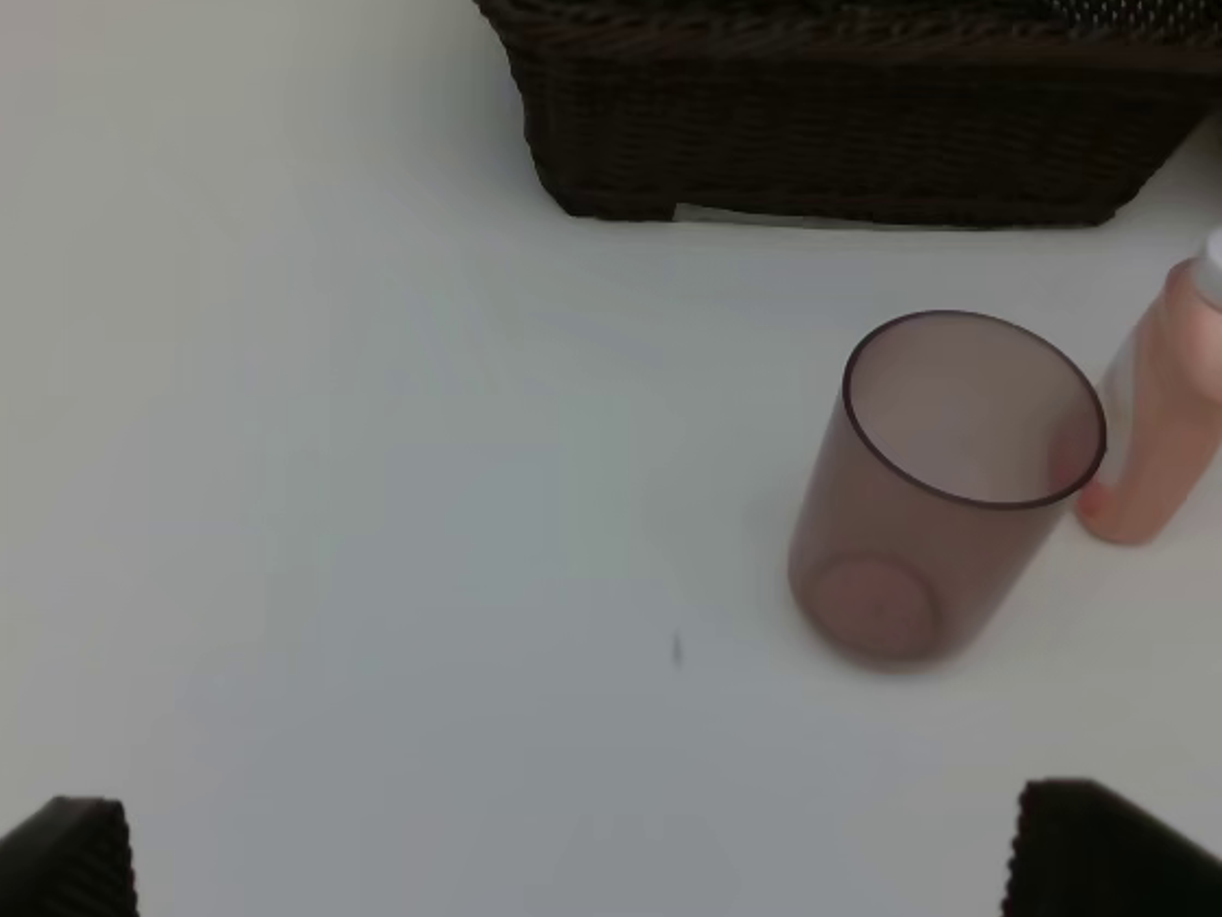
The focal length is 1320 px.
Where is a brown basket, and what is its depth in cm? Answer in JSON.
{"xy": [972, 101], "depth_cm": 49.0}
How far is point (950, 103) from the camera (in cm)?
49.2
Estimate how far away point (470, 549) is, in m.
0.46
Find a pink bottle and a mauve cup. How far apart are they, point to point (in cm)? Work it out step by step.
Pink bottle: pixel (1161, 389), depth ≈ 42.5 cm
Mauve cup: pixel (967, 429), depth ≈ 41.1 cm
Gap in the image plane ≈ 6.7 cm
Depth gap = 42.5 - 41.1 = 1.4 cm
Total distance = sqrt(gap in the image plane^2 + depth gap^2) = sqrt(6.7^2 + 1.4^2) = 6.8 cm
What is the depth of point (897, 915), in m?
0.39
